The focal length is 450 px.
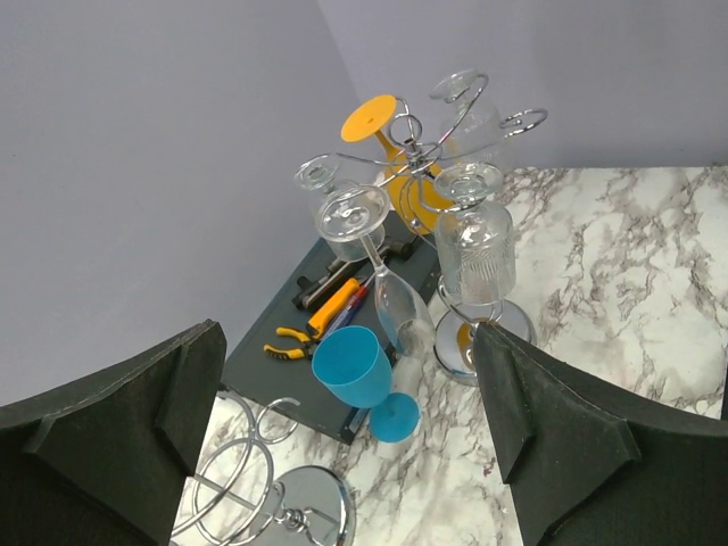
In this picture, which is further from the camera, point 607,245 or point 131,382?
point 607,245

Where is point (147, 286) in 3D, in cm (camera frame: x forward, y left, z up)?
(69.8, 34.7, -1.2)

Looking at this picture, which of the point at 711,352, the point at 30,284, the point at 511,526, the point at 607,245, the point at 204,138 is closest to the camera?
the point at 511,526

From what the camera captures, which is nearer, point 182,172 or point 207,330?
point 207,330

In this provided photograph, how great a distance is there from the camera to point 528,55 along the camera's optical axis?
2.489 ft

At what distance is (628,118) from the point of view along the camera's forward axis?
752 mm

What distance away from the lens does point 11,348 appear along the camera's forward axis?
0.570 meters

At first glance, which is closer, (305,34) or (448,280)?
(448,280)

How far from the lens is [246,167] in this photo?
810 millimetres

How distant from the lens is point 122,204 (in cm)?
65.1

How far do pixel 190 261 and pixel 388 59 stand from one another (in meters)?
0.562

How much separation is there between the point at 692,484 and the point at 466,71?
899mm

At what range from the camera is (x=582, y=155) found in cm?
84.4

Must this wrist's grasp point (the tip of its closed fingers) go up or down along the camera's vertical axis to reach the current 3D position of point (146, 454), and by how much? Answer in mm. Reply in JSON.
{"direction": "down", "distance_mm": 21}

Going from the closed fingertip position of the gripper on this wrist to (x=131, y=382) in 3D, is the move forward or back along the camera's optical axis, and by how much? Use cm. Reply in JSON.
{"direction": "back", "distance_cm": 5.4}

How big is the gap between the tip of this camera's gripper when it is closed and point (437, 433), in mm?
486

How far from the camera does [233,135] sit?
2.558 ft

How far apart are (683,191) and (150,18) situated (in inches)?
33.63

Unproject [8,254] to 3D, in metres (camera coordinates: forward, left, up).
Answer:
(0.554, 0.452, 0.031)

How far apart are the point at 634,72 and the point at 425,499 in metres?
0.707

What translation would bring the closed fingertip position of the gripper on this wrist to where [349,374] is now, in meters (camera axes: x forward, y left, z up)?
(0.422, 0.016, -0.104)

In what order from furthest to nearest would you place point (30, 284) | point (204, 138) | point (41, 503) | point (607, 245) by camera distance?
point (204, 138), point (607, 245), point (30, 284), point (41, 503)

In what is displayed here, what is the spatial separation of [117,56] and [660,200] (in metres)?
0.844

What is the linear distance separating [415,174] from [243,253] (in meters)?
0.480

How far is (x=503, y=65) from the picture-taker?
31.30 inches

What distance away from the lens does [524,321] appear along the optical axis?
0.631 metres

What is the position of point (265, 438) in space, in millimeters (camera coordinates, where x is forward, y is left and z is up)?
(692, 159, -249)
